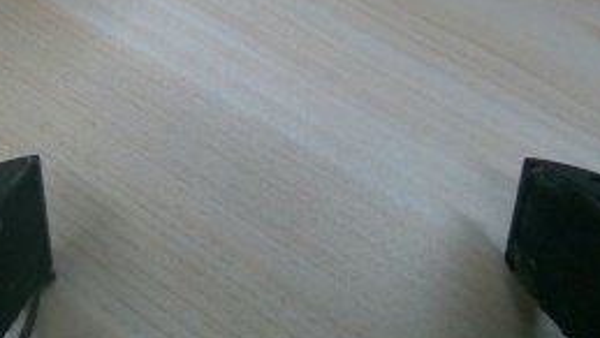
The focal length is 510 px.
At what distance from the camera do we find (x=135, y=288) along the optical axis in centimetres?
9.7

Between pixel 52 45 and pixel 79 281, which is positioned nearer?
pixel 79 281

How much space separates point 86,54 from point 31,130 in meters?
0.024

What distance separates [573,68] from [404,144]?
0.157ft

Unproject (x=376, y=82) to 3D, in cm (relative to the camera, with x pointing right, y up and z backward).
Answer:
(1.8, 2.1, -12.2)

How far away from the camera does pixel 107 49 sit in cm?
11.9

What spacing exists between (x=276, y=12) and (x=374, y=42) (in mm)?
26

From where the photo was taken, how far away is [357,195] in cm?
10.9

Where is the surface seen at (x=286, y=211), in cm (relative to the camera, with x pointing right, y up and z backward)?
(-0.3, -0.9, -10.6)

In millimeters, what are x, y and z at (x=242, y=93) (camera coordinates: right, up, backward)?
(-14, 18, -117)

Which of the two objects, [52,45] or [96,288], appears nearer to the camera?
[96,288]

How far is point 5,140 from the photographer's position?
0.107 metres

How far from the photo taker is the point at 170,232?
10.2cm

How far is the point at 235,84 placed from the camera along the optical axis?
0.388 feet

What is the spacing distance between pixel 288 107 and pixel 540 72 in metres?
0.061

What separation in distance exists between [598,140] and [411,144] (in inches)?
1.64

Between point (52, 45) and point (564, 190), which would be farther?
point (52, 45)

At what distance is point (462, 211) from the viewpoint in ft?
0.361

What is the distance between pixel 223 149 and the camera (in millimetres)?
111

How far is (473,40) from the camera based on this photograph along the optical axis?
130 mm
